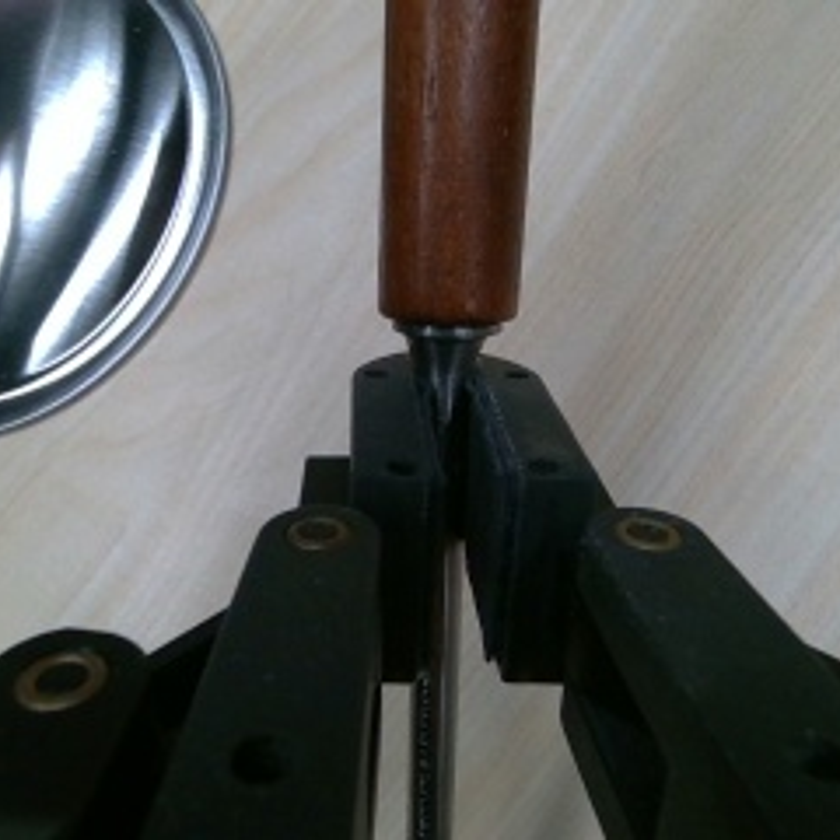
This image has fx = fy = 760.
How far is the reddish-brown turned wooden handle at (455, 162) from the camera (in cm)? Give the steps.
True span ~ 1.7 cm
Opposite edges: (382, 160), (526, 164)
Span in the image = sqrt((526 - 382)**2 + (164 - 160)**2) = 144 px
Depth = focal length * true span / span in the image = 760 * 1.7 / 144 = 9.0 cm
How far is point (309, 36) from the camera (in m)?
0.191
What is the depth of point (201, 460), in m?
0.178
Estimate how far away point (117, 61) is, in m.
0.191
